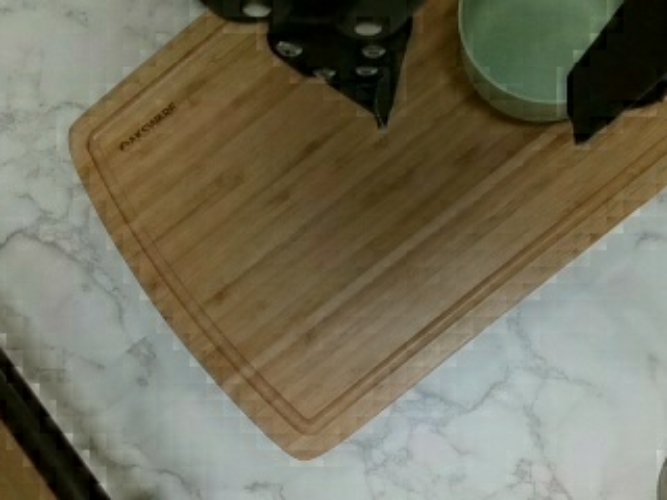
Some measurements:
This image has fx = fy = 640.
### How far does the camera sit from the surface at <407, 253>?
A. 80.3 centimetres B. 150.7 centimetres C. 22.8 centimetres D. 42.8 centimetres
D

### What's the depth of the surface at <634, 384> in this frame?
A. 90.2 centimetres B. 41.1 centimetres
B

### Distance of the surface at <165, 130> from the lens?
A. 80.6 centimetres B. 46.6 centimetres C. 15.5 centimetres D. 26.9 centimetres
B

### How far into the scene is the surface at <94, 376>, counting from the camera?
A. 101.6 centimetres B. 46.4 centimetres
B

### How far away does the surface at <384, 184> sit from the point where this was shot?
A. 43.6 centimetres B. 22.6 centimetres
A

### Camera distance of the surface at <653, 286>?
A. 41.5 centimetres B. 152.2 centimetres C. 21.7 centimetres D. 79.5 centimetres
A

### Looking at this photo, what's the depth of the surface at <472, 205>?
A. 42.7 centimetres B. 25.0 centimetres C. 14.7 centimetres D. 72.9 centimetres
A

